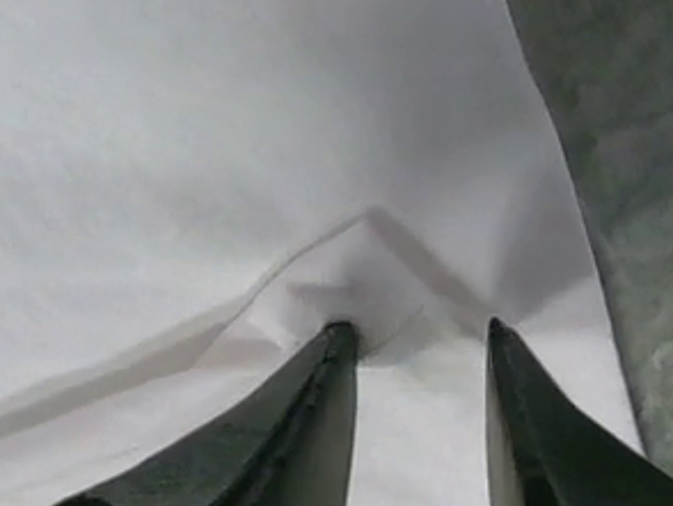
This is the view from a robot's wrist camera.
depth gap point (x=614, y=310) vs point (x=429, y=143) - 2.5 centimetres.
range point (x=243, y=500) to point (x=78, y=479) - 13.2 centimetres.
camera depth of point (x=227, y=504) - 8.0 centimetres.
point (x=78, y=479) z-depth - 20.2 centimetres.
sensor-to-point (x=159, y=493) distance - 8.3 centimetres.
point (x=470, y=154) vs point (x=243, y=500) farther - Point (x=470, y=154).
